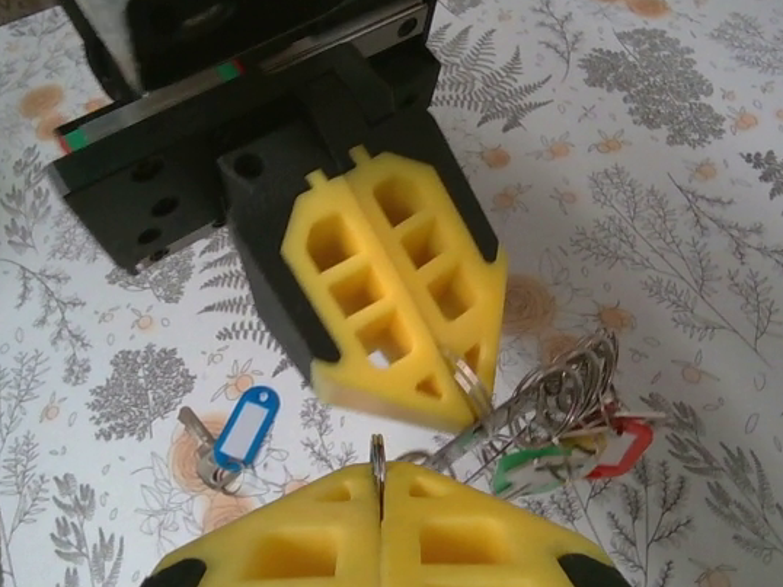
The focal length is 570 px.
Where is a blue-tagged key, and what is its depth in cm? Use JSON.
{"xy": [237, 446], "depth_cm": 30.3}
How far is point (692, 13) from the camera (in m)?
0.459
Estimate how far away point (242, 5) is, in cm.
9.8
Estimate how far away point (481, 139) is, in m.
0.408
